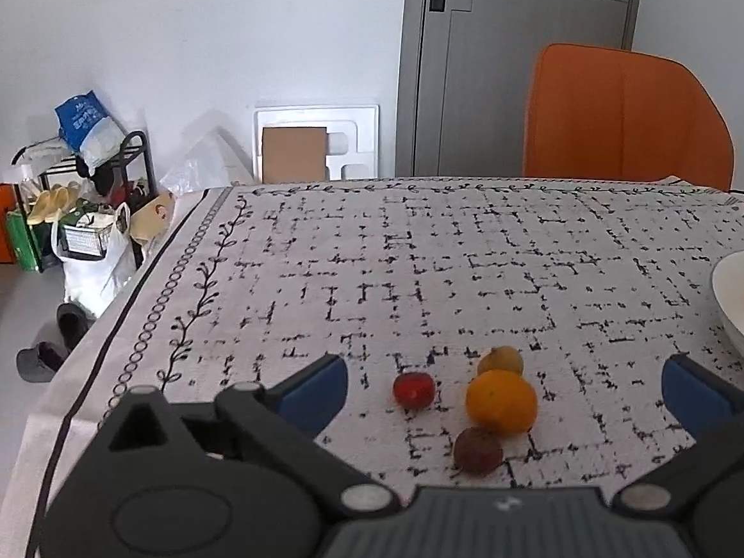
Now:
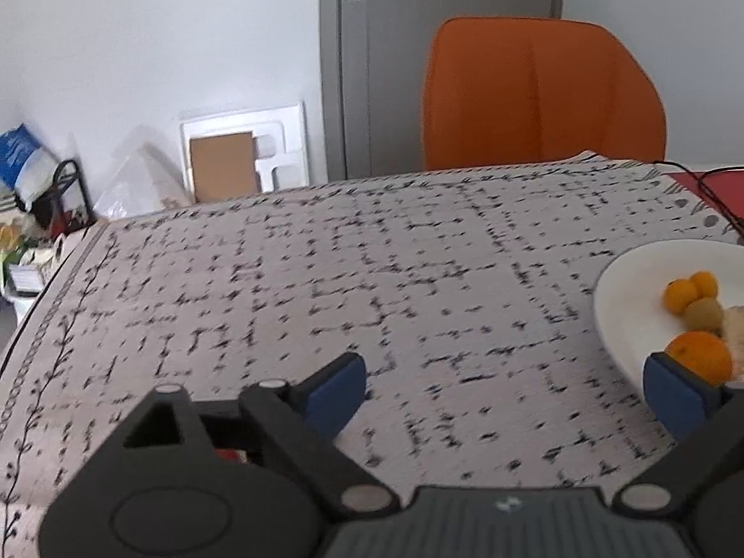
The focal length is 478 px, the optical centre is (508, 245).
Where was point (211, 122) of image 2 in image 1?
[286, 114]
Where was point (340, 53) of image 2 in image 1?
[420, 62]
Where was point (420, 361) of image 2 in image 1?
[574, 324]
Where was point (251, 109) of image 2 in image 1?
[326, 106]
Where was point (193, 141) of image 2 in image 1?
[266, 130]
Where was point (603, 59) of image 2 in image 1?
[683, 95]
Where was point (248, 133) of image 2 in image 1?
[322, 128]
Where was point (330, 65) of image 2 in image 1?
[410, 73]
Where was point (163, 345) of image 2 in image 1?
[327, 296]
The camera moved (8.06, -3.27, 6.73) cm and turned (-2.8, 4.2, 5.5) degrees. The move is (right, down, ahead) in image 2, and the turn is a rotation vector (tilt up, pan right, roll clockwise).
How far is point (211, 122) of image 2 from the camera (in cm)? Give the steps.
In image 1: (286, 114)
Lens distortion: too large to triangulate
Depth ~ 137.5 cm
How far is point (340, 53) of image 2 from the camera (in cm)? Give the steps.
In image 1: (420, 62)
Lens distortion: too large to triangulate
Depth ~ 145.6 cm
